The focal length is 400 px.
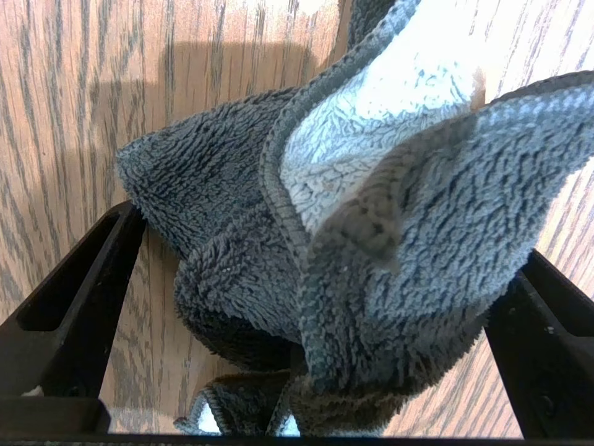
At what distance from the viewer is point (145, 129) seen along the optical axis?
0.101 metres

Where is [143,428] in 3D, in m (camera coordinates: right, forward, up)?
(-0.062, 0.155, -0.082)

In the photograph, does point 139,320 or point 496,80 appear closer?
point 496,80

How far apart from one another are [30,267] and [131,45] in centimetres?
7.3

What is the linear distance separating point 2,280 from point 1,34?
0.231ft

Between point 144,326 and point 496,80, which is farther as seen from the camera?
point 144,326

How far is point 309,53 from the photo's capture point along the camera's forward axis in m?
0.101

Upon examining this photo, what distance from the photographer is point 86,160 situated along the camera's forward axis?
0.103 metres

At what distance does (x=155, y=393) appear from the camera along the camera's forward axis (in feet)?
0.487

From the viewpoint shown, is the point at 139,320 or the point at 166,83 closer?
the point at 166,83

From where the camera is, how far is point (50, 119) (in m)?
0.096

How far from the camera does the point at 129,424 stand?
0.154 m

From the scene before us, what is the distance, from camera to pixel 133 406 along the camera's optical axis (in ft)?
0.492

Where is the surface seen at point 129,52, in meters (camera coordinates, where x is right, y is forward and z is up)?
(-0.041, 0.093, 0.041)

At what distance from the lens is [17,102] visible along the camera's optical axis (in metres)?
0.093

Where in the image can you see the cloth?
(348,248)

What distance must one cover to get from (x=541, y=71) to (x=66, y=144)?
0.128 m

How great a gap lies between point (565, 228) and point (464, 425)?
96mm
